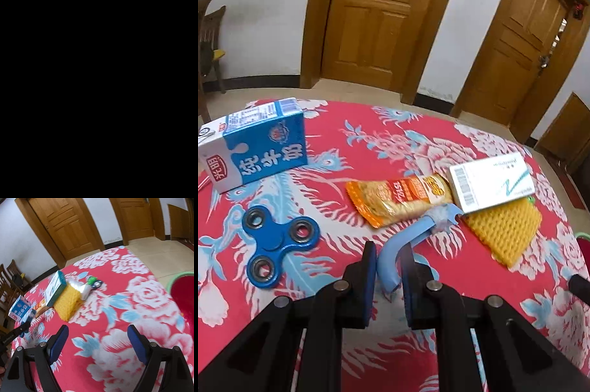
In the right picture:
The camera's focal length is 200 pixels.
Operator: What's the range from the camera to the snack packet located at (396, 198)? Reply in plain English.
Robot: Seen from the camera, the snack packet located at (396, 198) lies at a depth of 17.0 centimeters.
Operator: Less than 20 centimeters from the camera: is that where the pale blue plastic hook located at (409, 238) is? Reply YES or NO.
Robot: YES.
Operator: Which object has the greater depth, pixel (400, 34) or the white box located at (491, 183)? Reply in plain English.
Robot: Between pixel (400, 34) and the white box located at (491, 183), the one lying at greater depth is pixel (400, 34).
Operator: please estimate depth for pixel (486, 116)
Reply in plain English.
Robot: The camera sees pixel (486, 116) at a depth of 188.1 centimeters.
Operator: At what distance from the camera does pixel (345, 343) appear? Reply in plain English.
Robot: Pixel (345, 343) sits 10.7 centimeters from the camera.
